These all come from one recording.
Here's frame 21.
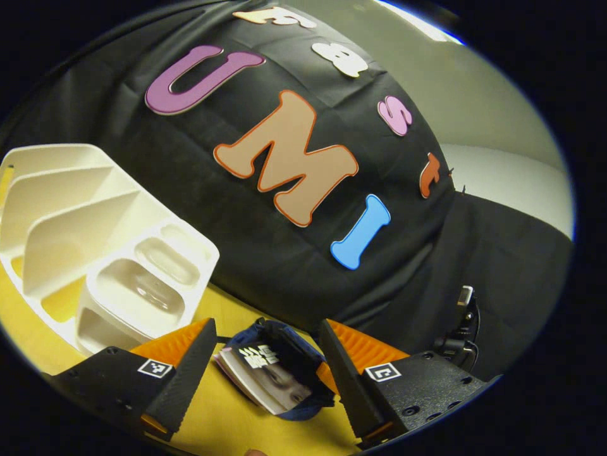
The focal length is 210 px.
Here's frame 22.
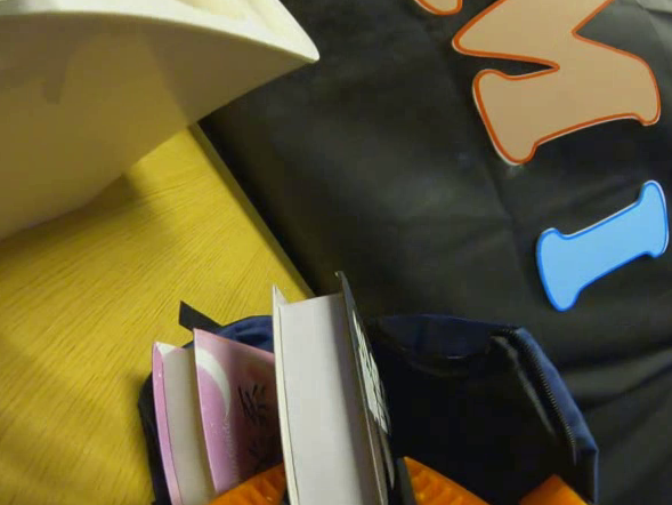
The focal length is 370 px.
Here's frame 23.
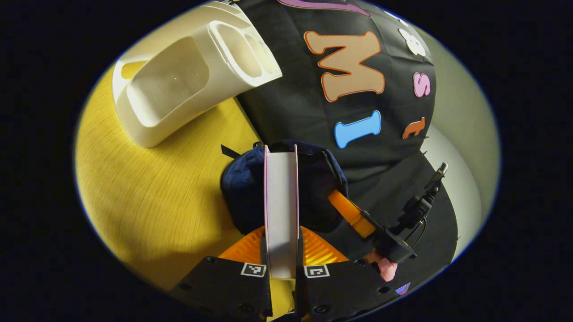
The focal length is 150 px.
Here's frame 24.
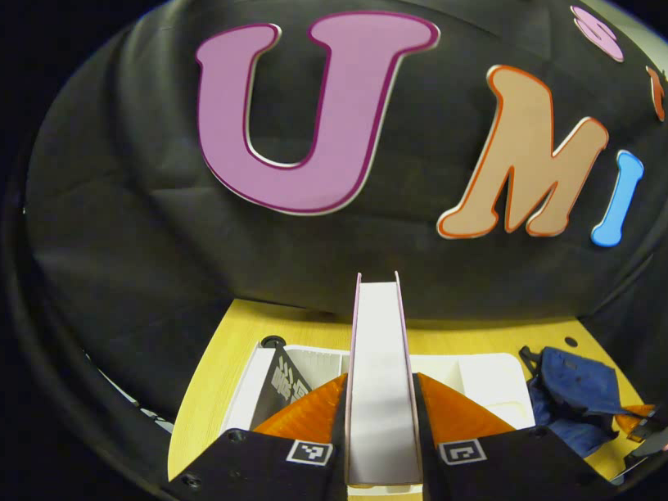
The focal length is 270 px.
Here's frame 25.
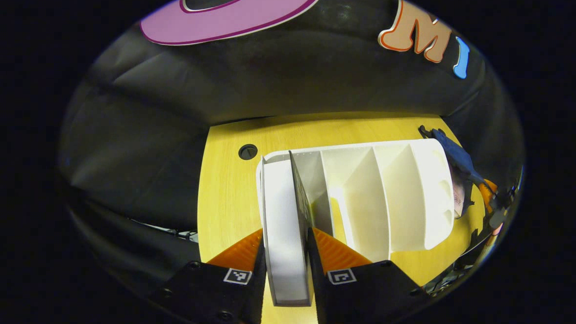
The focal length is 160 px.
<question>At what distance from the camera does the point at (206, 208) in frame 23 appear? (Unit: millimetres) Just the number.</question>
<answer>189</answer>
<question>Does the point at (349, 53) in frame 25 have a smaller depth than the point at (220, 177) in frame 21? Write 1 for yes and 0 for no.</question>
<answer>1</answer>
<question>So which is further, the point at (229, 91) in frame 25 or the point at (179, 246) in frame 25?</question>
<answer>point at (179, 246) in frame 25</answer>
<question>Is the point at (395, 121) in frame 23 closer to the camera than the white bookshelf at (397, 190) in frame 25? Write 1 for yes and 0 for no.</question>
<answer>0</answer>
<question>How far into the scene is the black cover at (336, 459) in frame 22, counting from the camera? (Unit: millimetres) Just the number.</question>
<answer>96</answer>
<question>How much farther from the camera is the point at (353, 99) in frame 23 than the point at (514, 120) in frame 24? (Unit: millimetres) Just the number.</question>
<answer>251</answer>
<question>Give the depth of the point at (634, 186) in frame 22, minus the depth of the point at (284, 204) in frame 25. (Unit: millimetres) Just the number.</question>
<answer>283</answer>
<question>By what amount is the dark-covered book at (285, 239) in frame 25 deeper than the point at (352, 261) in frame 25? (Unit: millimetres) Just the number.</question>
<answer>31</answer>
